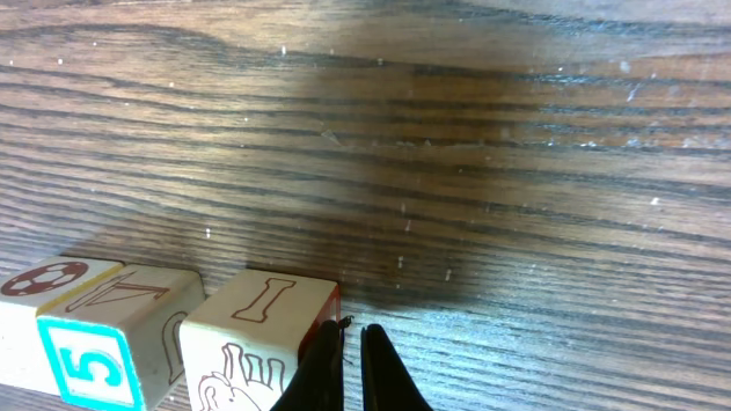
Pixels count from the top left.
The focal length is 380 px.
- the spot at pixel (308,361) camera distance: 7.1 centimetres
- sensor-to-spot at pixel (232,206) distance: 10.8 centimetres
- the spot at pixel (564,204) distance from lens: 8.6 centimetres
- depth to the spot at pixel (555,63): 7.8 centimetres
